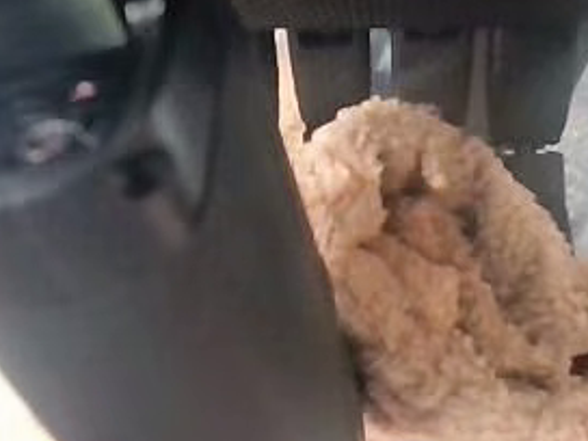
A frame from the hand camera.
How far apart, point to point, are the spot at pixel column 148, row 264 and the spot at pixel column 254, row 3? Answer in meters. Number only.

0.033

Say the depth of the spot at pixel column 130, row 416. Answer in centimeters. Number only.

7.8

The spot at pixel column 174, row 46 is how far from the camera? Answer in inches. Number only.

2.4

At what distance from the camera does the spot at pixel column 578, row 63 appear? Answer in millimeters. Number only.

102

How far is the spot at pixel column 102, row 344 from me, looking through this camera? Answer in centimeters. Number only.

7.2

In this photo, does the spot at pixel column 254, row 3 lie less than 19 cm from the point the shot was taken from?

yes

